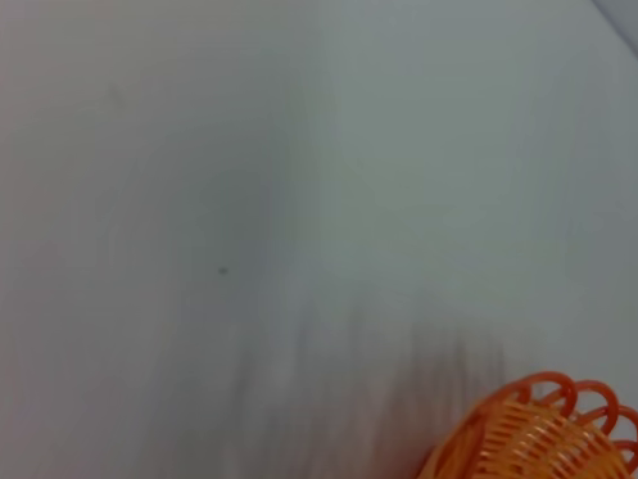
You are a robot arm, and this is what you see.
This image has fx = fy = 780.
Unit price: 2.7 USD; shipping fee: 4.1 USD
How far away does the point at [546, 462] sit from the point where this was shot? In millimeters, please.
232 mm
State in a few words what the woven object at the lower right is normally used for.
Holding or carrying small items
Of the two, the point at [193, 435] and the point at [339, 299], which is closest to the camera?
the point at [193, 435]
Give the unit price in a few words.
2.7 USD
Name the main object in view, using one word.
Basket
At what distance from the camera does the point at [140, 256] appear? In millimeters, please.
178 mm
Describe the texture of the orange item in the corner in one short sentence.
It has a woven pattern with a looped, scalloped rim.
